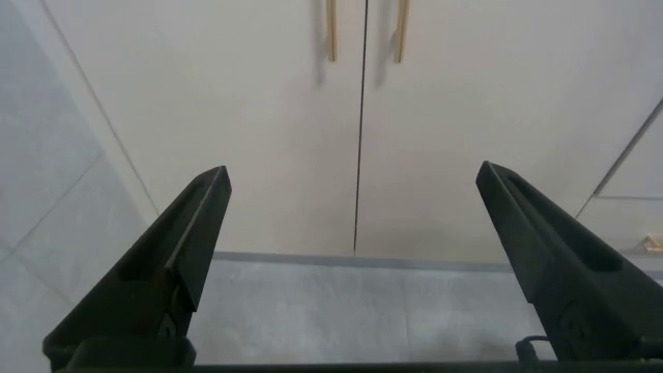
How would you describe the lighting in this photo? Rather dim, with soft shadows
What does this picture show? Two black gripper fingers are in front of closed white cabinet doors with gold-coloured handles, above a grey tiled floor.
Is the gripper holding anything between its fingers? No, there is nothing between the fingers.
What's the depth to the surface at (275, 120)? Its depth is about 48.2 centimetres.
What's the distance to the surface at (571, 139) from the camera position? 49.2 centimetres or so.
